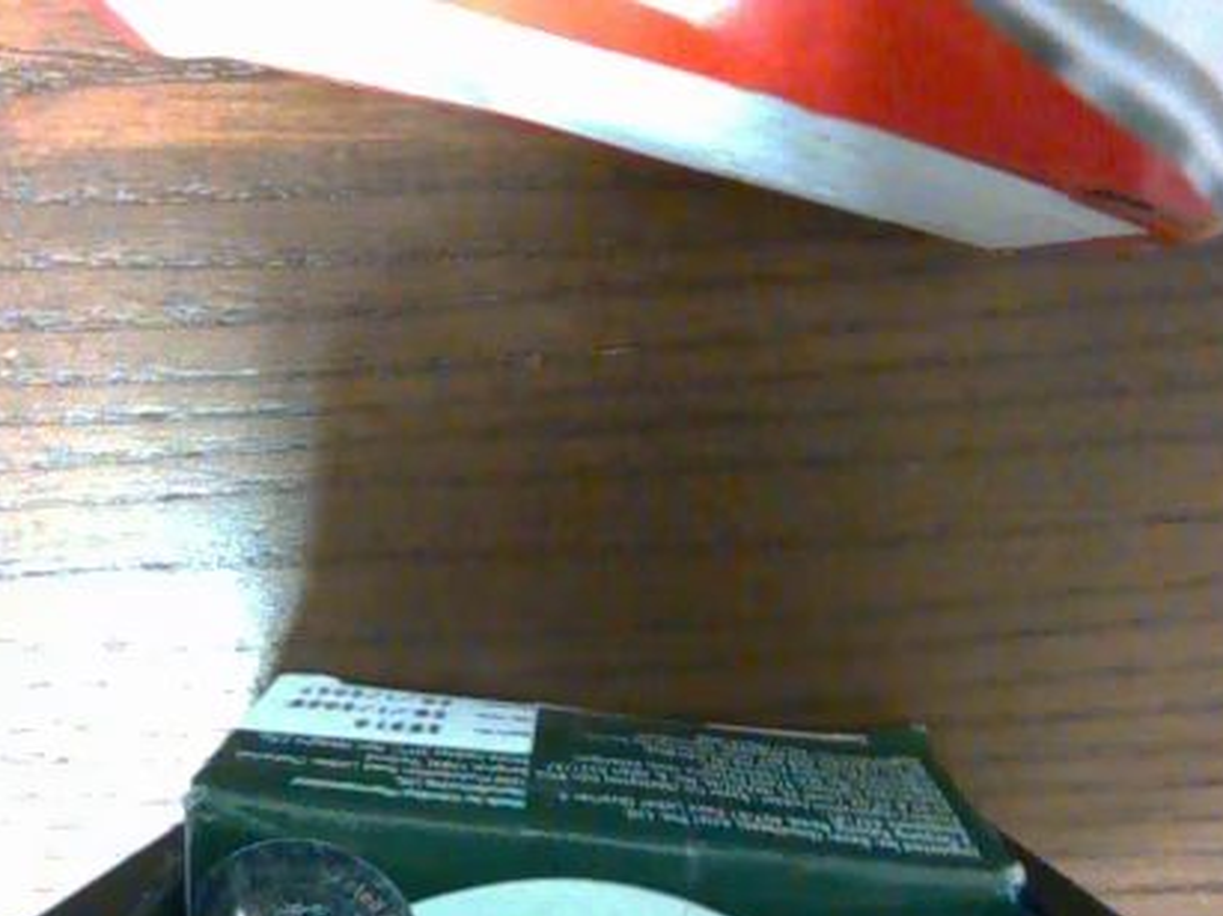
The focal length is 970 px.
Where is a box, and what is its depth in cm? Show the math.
Location: (528, 887)
Endpoints: (188, 872), (1022, 872)
Span in pixels = 1022 - 188 = 834 px
True span ≈ 6.4 cm
Depth = focal length × true span / span in pixels = 970 × 6.4 / 834 = 7.4 cm
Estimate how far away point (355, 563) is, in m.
0.09
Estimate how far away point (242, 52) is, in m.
0.08
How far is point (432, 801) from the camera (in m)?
0.07
